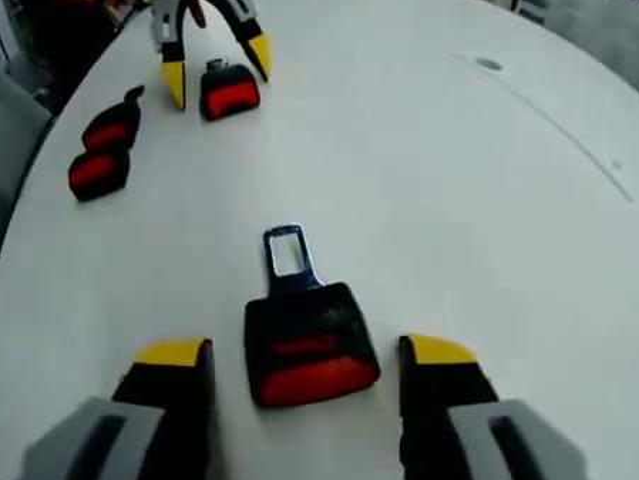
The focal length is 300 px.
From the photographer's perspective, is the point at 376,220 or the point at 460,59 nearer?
the point at 376,220

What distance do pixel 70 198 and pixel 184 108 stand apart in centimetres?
14.3

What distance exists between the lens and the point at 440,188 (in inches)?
7.27

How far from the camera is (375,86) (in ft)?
0.870

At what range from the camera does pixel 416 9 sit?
1.615 feet

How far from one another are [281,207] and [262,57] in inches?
7.20

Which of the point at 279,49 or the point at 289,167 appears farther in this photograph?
the point at 279,49

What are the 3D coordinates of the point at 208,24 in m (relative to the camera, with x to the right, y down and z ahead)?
(-0.224, -0.442, 0.477)

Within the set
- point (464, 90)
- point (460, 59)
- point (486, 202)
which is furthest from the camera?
point (460, 59)

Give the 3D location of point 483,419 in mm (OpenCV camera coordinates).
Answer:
(42, 46, 58)

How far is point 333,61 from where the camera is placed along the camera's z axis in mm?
303

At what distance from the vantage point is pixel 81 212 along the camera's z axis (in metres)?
0.185

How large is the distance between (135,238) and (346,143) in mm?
162

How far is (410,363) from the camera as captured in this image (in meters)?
0.096

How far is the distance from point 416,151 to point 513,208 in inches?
3.22

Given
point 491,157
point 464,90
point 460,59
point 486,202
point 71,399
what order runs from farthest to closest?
point 460,59
point 464,90
point 491,157
point 486,202
point 71,399

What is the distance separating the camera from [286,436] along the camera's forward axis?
4.29 inches

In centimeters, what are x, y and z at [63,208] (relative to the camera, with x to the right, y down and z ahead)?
(-21.8, -2.1, 18.9)

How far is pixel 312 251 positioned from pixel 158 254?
0.302 ft

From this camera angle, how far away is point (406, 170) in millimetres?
195

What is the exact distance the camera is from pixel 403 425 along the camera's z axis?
0.106 meters

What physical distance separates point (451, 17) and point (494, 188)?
53.7cm
